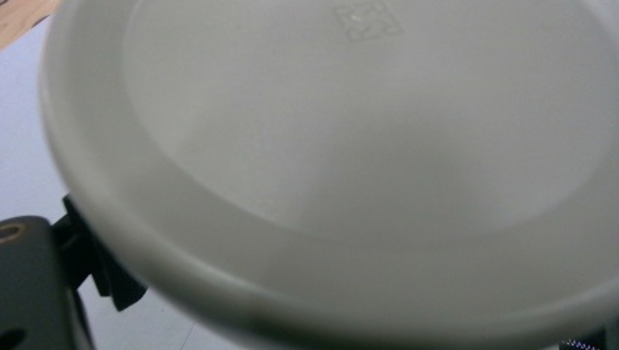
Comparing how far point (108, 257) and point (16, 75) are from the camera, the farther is point (16, 75).
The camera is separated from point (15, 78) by 28.6 centimetres.
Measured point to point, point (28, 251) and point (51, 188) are 21.2 centimetres apart.
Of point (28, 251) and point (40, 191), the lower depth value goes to point (28, 251).
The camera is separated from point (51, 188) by 23.0 centimetres.
